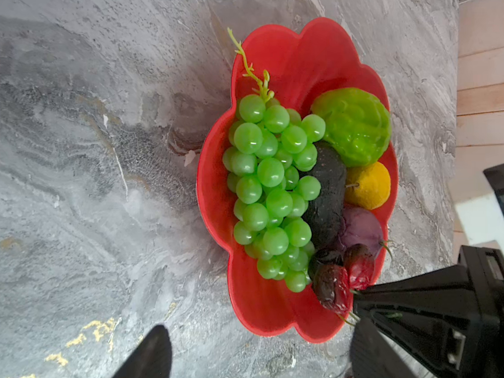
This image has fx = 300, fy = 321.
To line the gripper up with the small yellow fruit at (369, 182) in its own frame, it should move 10.9 cm right and 5.8 cm down.
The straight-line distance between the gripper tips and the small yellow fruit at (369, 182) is 23.0 cm.
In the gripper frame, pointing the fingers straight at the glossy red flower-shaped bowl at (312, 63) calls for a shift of 5.2 cm right and 4.2 cm up.
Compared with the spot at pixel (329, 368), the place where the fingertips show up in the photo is higher.
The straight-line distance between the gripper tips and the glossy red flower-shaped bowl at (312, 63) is 23.7 cm.
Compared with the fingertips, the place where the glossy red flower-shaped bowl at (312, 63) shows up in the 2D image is higher.
